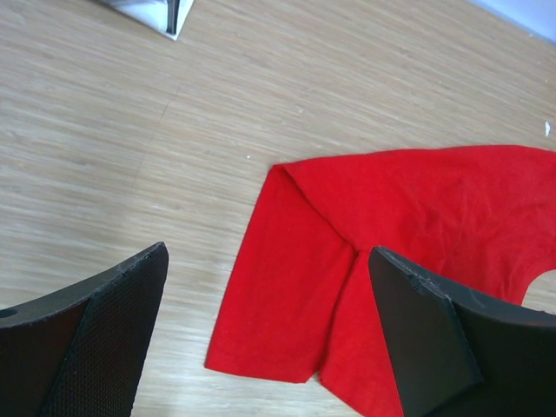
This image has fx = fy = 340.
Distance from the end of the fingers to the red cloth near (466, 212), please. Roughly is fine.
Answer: 44 centimeters
